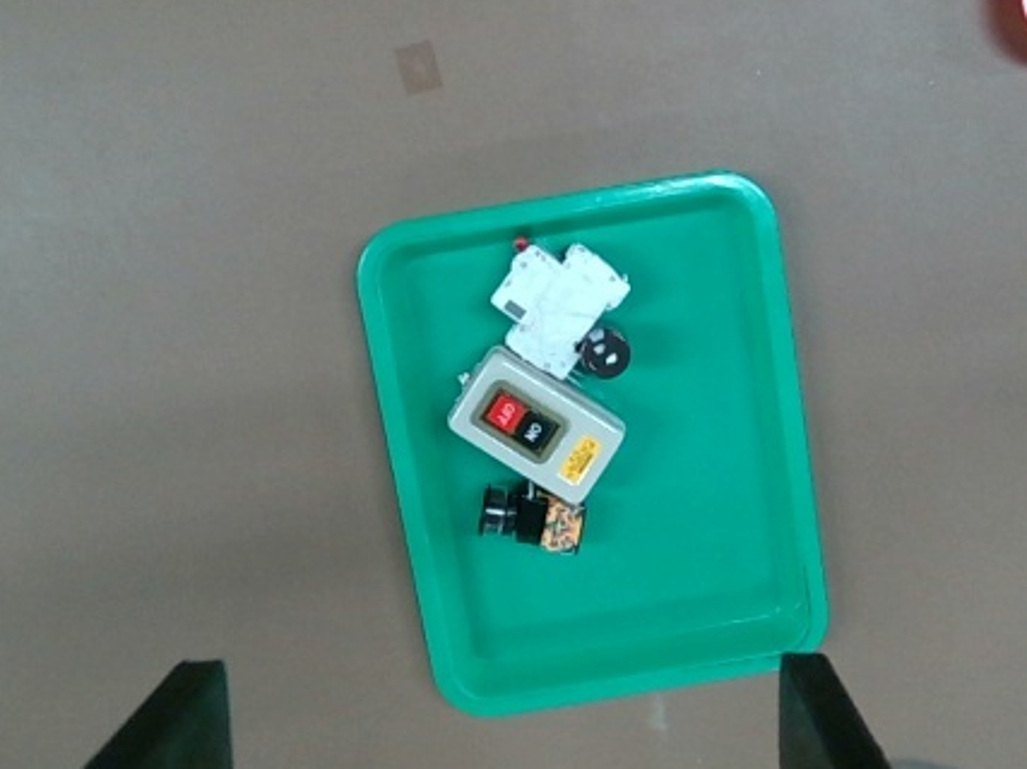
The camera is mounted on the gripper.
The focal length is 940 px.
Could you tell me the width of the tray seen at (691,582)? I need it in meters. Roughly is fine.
0.26 m.

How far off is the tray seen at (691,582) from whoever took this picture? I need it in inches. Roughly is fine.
25 in.

